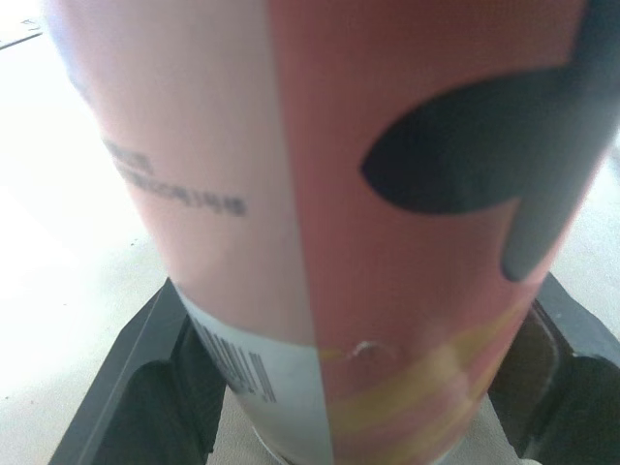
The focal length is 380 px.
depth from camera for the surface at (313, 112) around 3.9 cm
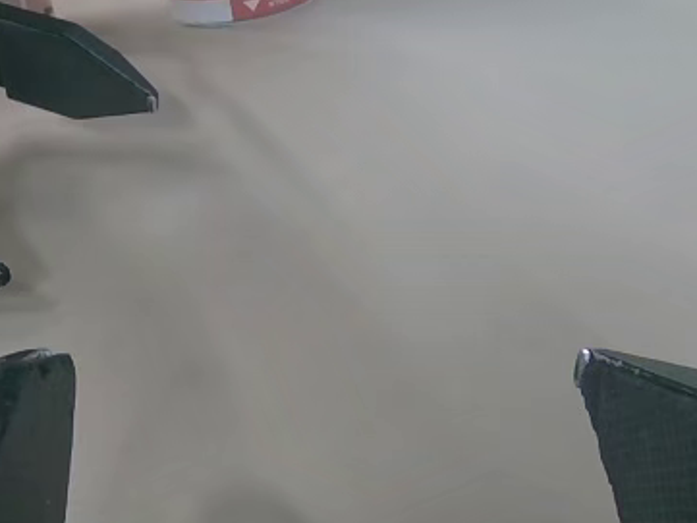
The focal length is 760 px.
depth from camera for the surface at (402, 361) around 13.7 cm
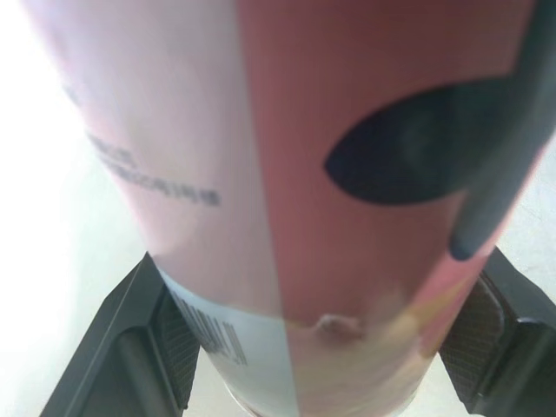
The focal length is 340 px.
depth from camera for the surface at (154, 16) around 3.5 cm
